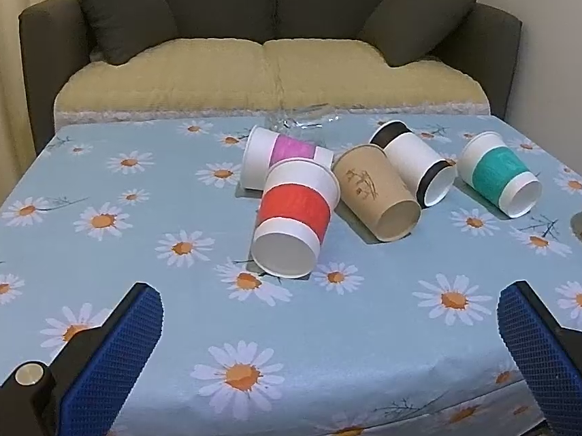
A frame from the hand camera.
Hey, how wide's the brown cup seen at (370, 183) in centimeters? Round it. Format: JSON
=> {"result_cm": 6}
What's the distance to the brown cup seen at (370, 183) from the camera position in centimeters? Round it. Format: JSON
=> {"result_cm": 40}
How far off is the teal-banded cup seen at (491, 167) from the brown cup seen at (370, 183) in centimeters? Round it. Format: JSON
=> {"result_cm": 16}
The brown cup seen at (370, 183) — how long is it in centimeters? Round it. Format: JSON
=> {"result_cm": 10}
What's the distance from my viewpoint to the teal-banded cup seen at (491, 167) in centimeters? Round it. Format: JSON
=> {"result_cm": 46}
